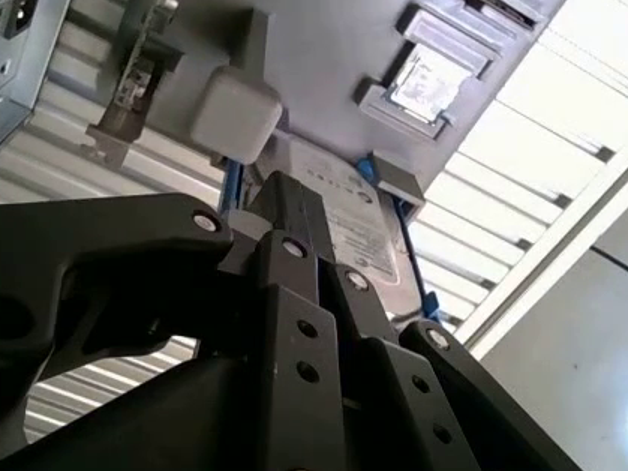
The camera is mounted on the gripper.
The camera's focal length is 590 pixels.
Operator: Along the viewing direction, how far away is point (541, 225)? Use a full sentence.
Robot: Point (541, 225) has a depth from the camera of 425 mm.
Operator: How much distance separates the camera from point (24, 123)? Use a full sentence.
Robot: In this image, the depth of point (24, 123) is roughly 342 mm.
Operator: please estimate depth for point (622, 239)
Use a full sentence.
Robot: Measured from the camera, point (622, 239) is 1413 mm away.
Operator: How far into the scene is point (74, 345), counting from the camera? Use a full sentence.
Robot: Point (74, 345) is at a depth of 89 mm.
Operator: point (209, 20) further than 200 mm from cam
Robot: yes
